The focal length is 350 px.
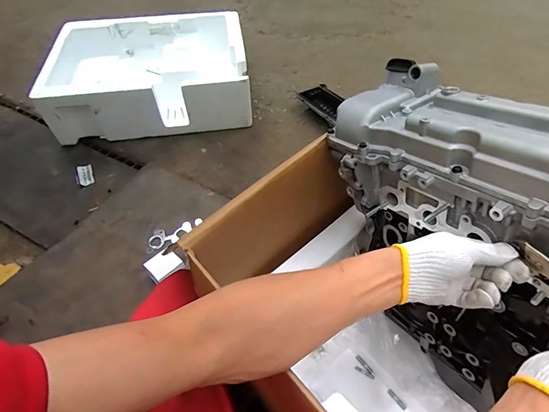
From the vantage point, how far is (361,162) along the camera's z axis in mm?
570

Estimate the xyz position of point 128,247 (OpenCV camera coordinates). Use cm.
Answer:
(-41.6, 11.8, 102.3)

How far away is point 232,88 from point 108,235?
0.64 m

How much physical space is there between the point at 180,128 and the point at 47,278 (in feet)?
2.15

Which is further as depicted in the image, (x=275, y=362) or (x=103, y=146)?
(x=103, y=146)

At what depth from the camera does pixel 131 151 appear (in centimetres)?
131.0

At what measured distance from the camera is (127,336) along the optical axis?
0.30 metres

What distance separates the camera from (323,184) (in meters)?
0.70

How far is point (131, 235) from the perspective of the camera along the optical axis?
42.35 inches

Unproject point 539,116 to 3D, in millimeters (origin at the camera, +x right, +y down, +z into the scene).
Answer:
(352, -119, 450)

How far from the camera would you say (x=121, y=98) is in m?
1.20

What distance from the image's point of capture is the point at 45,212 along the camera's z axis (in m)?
1.18

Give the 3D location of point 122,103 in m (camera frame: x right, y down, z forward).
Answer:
(-0.525, -0.354, 1.217)

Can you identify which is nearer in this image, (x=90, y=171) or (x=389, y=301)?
(x=389, y=301)

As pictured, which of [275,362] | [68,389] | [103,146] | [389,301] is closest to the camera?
[68,389]

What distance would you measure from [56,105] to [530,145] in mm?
1333

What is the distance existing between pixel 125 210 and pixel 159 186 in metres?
0.13

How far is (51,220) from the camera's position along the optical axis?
3.839 feet

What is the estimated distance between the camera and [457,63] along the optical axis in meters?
1.58

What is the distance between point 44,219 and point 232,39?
3.103 feet

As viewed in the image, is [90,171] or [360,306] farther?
[90,171]

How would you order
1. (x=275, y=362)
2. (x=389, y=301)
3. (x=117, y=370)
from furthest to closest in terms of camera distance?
(x=389, y=301), (x=275, y=362), (x=117, y=370)

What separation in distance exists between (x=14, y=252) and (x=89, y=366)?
101.5cm
